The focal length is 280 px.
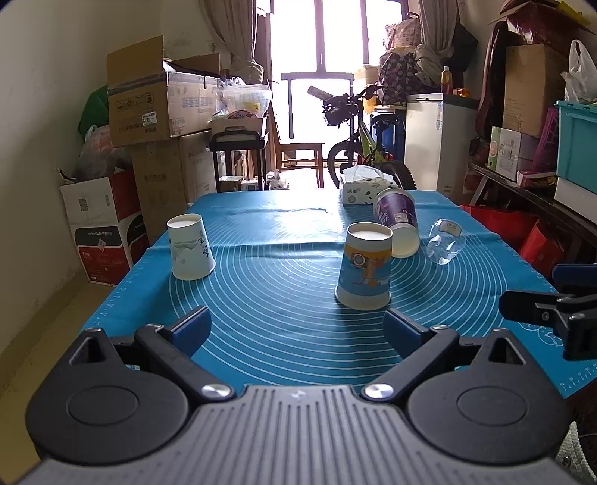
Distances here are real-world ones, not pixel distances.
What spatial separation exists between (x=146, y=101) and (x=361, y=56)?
2.83 metres

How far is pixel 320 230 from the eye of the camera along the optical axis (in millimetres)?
511

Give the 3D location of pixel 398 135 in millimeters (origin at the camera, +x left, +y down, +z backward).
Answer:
(-793, -879, -2008)

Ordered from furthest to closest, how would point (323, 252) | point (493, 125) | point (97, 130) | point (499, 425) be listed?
point (493, 125) > point (97, 130) > point (323, 252) > point (499, 425)

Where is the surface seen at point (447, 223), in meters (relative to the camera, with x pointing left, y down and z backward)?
(-0.228, -0.033, -0.383)

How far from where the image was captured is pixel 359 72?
8.010ft

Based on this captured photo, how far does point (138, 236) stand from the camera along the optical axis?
1.04 metres

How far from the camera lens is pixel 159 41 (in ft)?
2.02

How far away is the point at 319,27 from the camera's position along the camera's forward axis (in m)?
2.44

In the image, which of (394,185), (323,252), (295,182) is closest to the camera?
(323,252)

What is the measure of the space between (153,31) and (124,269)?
1613 mm

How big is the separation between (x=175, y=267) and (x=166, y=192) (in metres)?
0.69

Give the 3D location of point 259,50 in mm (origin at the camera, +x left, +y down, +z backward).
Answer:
(342, -1693, -1981)

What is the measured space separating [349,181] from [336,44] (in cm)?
293.7

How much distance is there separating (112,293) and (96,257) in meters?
0.95

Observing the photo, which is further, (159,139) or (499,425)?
(159,139)

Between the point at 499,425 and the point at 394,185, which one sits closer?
the point at 499,425

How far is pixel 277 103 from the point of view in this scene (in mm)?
2724

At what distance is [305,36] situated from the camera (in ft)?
8.20

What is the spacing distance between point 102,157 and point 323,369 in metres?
1.16

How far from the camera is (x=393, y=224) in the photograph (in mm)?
398

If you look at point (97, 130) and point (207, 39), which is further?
point (207, 39)

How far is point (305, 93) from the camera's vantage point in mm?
2852
